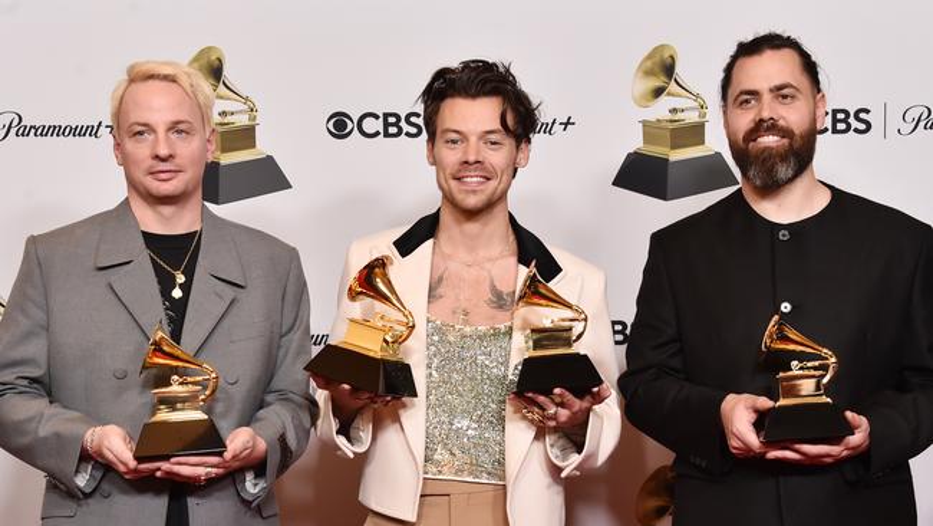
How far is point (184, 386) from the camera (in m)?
2.582
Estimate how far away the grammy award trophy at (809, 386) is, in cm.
257.6
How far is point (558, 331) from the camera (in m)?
2.764
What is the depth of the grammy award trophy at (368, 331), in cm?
275.2
